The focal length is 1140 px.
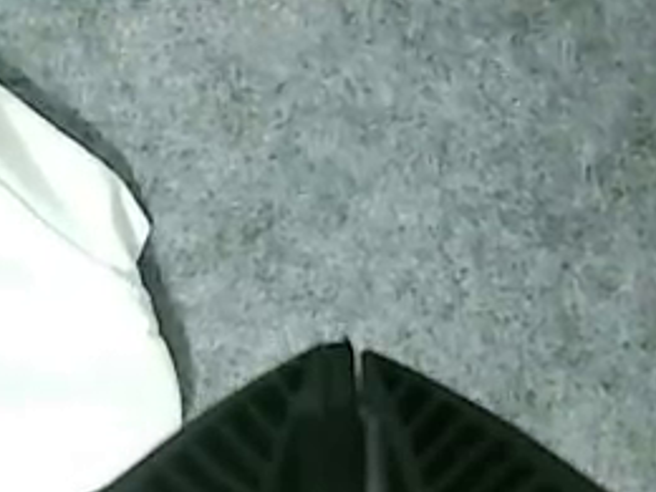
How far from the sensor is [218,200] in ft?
0.765

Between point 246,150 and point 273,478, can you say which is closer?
point 273,478

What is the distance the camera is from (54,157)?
22.7 cm

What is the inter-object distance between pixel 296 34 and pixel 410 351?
6.9cm

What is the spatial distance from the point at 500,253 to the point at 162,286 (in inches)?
2.76

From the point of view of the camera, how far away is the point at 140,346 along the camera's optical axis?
0.763 feet

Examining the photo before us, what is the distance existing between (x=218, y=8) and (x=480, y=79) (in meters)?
0.053

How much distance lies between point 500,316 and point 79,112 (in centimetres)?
9.5

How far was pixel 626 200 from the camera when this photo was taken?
22.3 cm

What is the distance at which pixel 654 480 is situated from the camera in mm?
237

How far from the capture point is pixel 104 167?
22.9 cm

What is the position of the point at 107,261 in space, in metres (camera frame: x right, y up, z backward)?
(-0.043, -0.003, -0.229)

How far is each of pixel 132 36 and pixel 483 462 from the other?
14.2 cm

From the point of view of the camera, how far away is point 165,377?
0.235 meters

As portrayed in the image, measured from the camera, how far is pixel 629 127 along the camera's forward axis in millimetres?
219

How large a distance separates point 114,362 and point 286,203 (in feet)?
0.152

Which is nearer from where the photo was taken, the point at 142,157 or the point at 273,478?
the point at 273,478

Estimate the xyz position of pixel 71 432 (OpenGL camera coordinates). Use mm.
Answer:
(-51, -37, -237)

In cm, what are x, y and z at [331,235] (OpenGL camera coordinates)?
(0.1, 0.2, -23.2)

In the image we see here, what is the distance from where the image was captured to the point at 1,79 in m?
0.232
